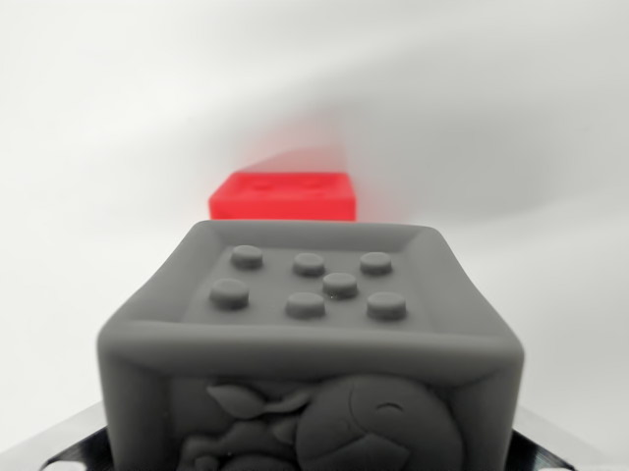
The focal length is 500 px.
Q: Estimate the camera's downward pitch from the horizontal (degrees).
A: 73°
